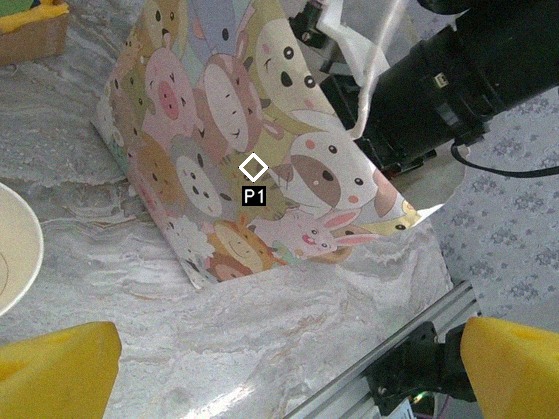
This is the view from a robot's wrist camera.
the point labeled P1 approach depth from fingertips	0.132 meters
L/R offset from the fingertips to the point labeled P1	left 0.021 meters
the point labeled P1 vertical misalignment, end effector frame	up 0.005 meters
